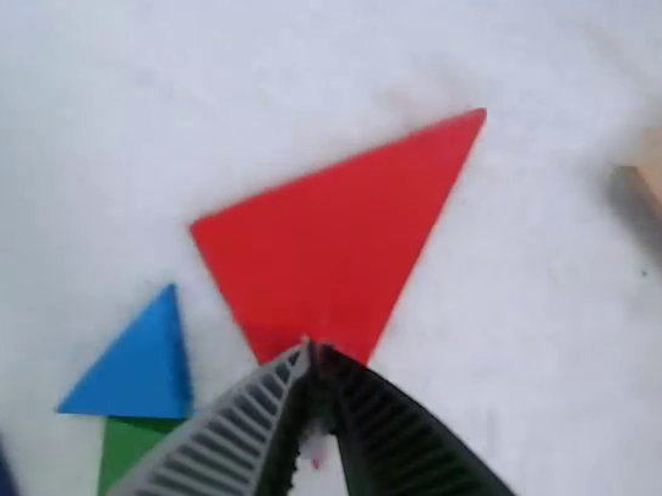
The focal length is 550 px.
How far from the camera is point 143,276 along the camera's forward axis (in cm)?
13.7

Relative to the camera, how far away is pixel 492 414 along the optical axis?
0.468 ft

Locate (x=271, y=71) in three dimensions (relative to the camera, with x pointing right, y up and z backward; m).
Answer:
(-0.013, 0.038, -0.120)

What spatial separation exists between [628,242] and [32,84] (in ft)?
0.452

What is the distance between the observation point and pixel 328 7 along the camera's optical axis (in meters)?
0.115

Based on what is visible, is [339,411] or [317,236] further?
[317,236]

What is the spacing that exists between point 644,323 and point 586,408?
2.7 cm

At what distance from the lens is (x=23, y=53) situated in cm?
12.2

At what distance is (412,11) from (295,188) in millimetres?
45

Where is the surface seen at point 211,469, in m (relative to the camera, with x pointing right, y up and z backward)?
(-0.019, -0.035, -0.088)

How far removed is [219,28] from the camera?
0.118 metres

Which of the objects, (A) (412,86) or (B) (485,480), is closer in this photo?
(B) (485,480)

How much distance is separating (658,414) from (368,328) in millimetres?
79

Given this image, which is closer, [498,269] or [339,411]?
[339,411]

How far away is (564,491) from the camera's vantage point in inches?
5.86

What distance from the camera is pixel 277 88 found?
0.121 metres

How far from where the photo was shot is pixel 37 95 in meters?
0.125

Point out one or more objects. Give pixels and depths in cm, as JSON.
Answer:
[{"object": "red triangle", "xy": [338, 233], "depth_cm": 12.9}, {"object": "light blue triangle", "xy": [136, 368], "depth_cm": 14.0}]
